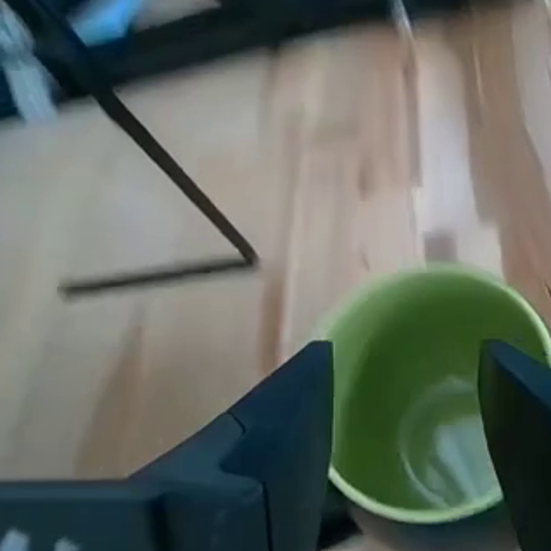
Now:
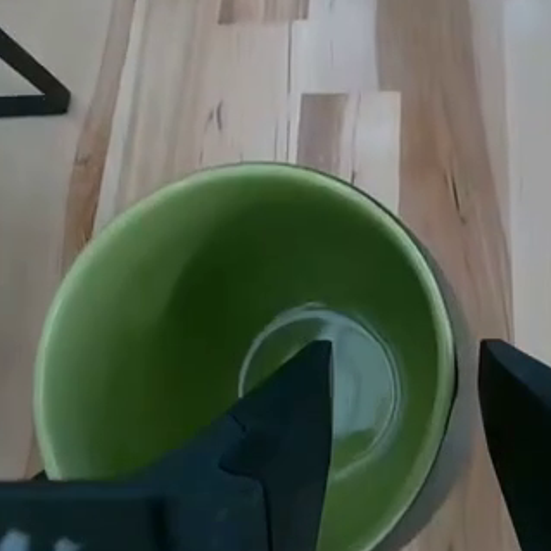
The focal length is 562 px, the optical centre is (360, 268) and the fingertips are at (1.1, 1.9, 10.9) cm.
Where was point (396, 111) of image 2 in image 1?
[496, 239]
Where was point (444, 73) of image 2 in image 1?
[528, 208]
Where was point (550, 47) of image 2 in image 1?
out of view
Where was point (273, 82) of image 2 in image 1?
[401, 229]
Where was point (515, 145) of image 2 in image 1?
out of view
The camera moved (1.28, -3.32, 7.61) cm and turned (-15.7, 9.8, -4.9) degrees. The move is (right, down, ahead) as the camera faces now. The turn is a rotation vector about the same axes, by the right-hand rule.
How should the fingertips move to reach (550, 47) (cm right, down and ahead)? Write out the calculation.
Match in image 1: out of view, so can't triangulate
Estimated depth ≈ 24.6 cm
Right of the camera = (x - centre x) * depth / focal length = (550 - 360) * 24.6 / 562 = 8.3 cm
Down from the camera = (y - centre y) * depth / focal length = (47 - 268) * 24.6 / 562 = -9.7 cm
Offset = (right, down, depth) - fingertips = (8.3, -9.7, 24.6) - (1.1, 1.9, 10.9) = (7.2, -11.6, 13.7) cm
Is that point where the fingertips would close? no
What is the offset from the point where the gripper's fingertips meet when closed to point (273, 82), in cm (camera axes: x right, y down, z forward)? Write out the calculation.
Match in image 1: (401, 229)
Lens distortion: small
Corrected for the turn = (401, 229) rotated by (15.7, -9.8, 4.9) degrees = (314, 66)
Disparity in x = 314 - 273 = 41 px
Pixels from centre = 314 - 360 = -46 px
Depth = (focal length * move right - pixels from centre * move ahead) / disparity = (562 * 1.28 - (-46) * 7.61) / 41 = (719.36 - (-350.06)) / 41 = 1069.42 / 41 = 26.1 cm
Right of the camera = (x - centre x) * depth / focal length = (273 - 360) * 26.1 / 562 = -4.0 cm
Down from the camera = (y - centre y) * depth / focal length = (82 - 268) * 26.1 / 562 = -8.6 cm
Offset = (right, down, depth) - fingertips = (-4.0, -8.6, 26.1) - (1.1, 1.9, 10.9) = (-5.1, -10.5, 15.2) cm
Is that point where the fingertips would close? no
